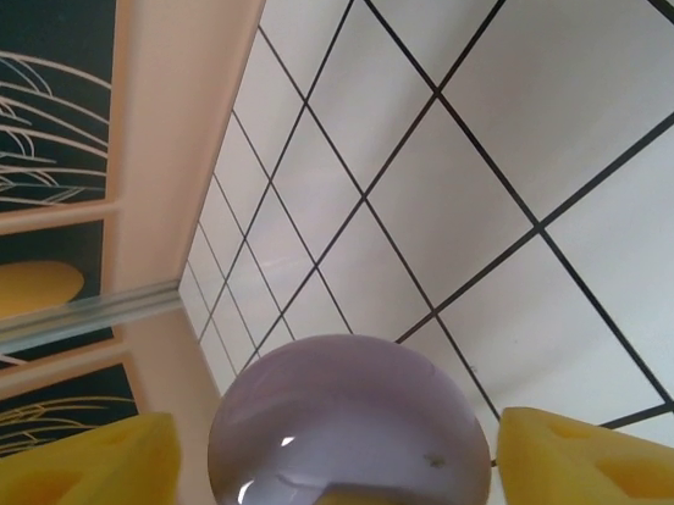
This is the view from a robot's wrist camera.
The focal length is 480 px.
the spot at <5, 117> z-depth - 43.0 cm.
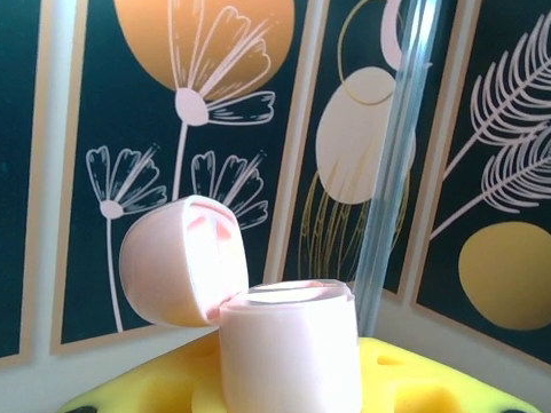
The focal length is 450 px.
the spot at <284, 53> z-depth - 65.4 cm.
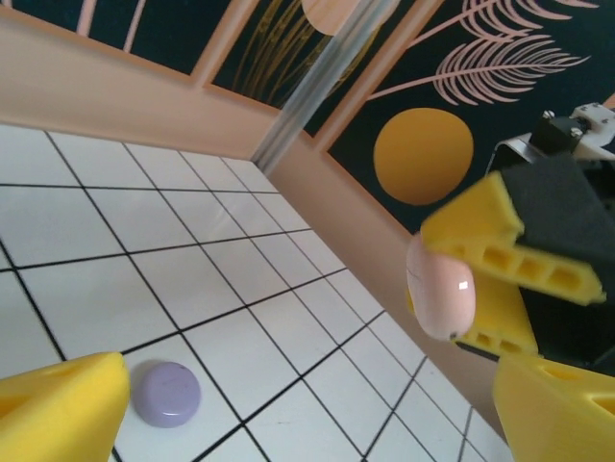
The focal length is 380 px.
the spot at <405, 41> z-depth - 69.4 cm.
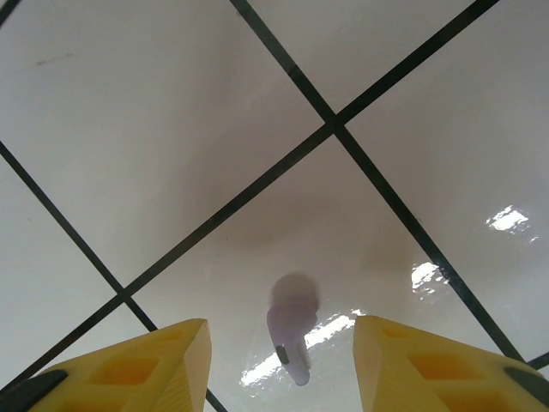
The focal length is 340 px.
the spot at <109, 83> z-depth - 11.4 cm.
